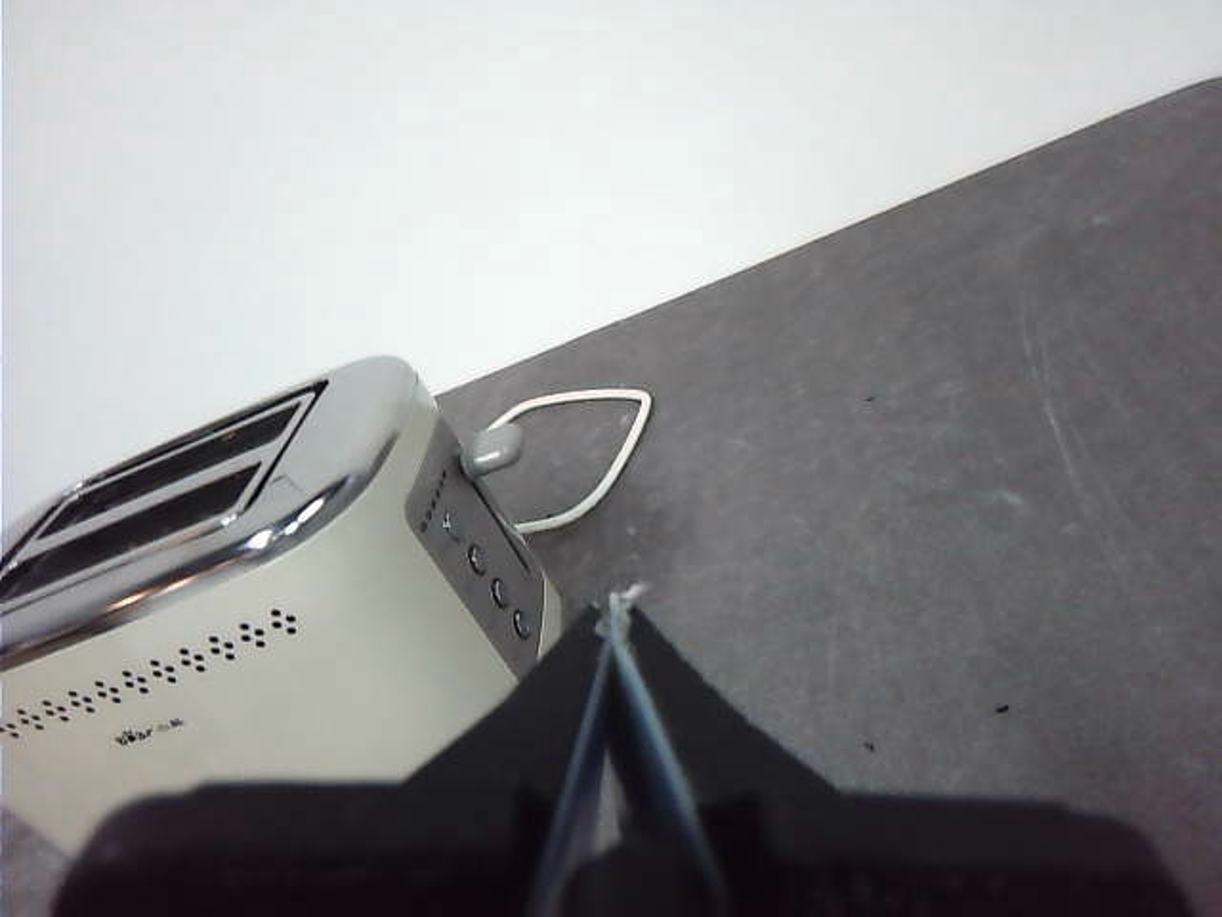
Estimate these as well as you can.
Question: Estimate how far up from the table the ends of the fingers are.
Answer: 21.1 cm

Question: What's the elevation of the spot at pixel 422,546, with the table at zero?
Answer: 13.6 cm

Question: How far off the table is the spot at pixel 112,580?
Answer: 18.1 cm

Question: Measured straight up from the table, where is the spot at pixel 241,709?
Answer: 11.7 cm

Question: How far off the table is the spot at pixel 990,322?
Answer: 0.0 cm

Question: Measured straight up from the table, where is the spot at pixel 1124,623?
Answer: 0.0 cm

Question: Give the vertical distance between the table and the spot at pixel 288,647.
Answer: 13.6 cm

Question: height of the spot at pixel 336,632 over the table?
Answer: 13.2 cm

